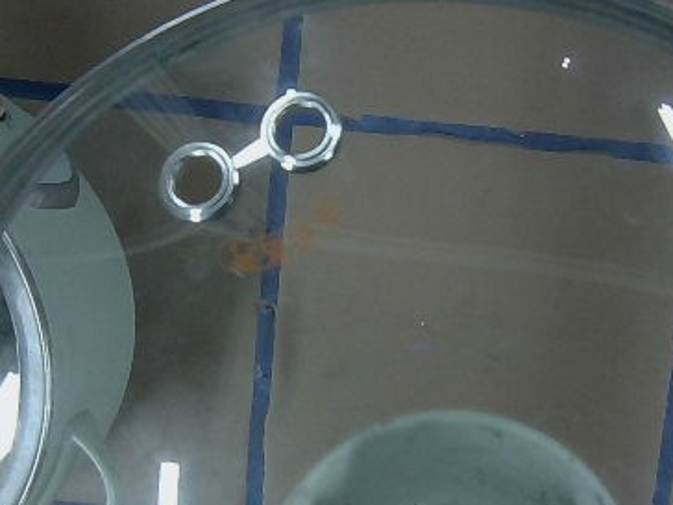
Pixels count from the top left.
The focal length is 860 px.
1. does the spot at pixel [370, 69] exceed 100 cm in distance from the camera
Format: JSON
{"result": false}
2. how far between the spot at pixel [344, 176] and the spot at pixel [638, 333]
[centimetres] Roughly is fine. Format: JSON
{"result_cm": 19}
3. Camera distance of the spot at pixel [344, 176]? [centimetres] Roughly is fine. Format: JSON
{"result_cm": 47}
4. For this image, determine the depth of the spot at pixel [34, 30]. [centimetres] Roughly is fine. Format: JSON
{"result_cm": 47}
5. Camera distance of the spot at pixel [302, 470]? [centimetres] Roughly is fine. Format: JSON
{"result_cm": 50}
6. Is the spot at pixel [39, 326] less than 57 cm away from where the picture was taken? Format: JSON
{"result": true}
